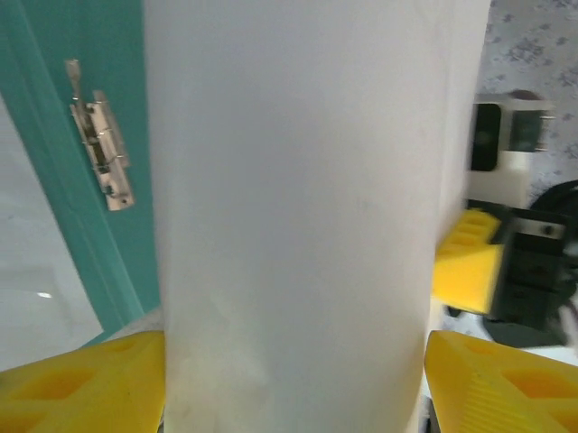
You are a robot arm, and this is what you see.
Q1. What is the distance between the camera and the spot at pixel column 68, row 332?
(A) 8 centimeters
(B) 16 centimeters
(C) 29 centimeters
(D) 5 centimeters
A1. (C) 29 centimeters

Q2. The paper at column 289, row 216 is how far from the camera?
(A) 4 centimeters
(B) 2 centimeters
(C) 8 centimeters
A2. (C) 8 centimeters

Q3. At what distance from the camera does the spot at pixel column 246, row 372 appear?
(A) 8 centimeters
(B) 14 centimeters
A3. (A) 8 centimeters

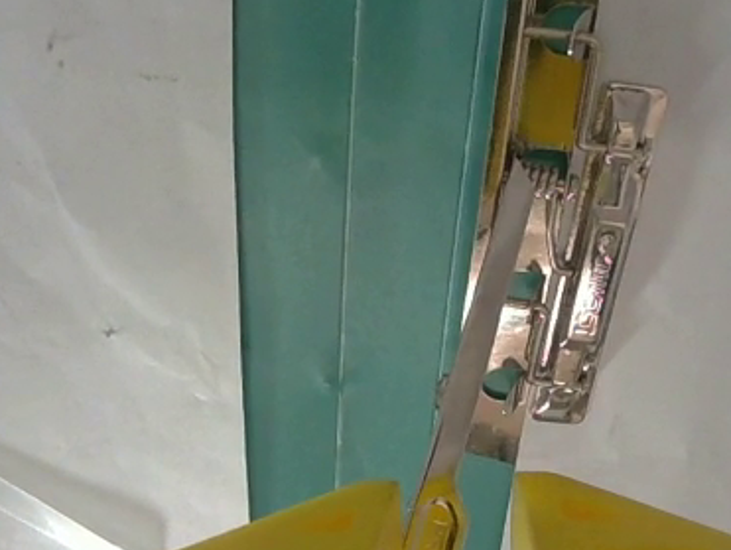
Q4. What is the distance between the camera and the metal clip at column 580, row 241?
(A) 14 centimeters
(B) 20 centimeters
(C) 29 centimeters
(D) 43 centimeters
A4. (A) 14 centimeters

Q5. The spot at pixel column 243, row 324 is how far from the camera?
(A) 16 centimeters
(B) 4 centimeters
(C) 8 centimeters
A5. (A) 16 centimeters

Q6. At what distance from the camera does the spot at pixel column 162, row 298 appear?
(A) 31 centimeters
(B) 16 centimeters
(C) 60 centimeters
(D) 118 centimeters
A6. (B) 16 centimeters

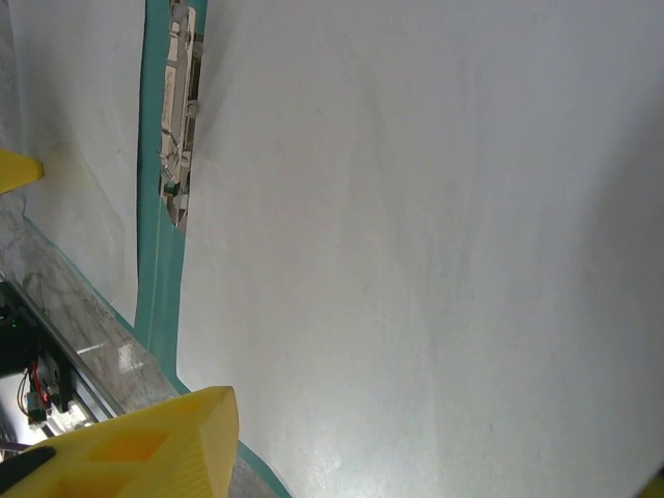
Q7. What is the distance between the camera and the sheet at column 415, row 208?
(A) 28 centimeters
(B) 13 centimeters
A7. (B) 13 centimeters

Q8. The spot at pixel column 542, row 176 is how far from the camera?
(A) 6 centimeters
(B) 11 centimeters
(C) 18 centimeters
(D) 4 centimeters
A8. (B) 11 centimeters

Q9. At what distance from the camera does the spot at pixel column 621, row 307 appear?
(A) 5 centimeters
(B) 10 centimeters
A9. (B) 10 centimeters

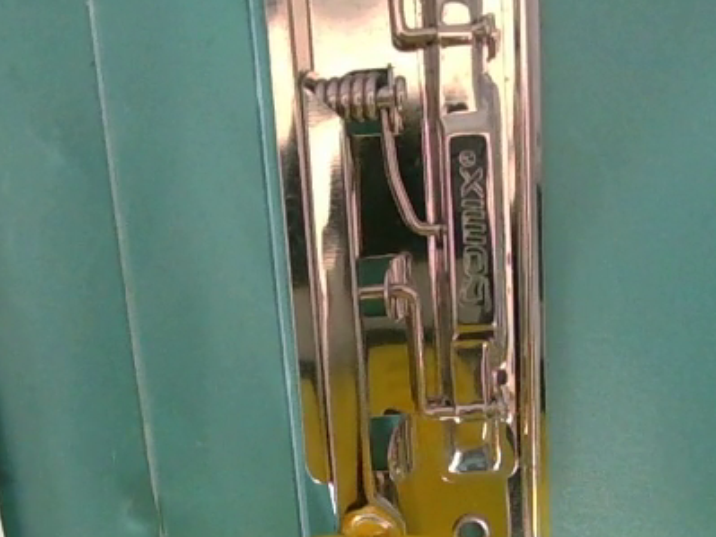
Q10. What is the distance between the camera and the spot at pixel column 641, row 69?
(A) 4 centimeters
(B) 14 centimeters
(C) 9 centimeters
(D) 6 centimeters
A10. (C) 9 centimeters

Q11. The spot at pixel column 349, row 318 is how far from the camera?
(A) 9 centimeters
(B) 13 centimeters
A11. (A) 9 centimeters

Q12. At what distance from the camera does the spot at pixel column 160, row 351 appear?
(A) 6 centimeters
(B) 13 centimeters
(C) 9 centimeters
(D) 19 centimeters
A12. (C) 9 centimeters

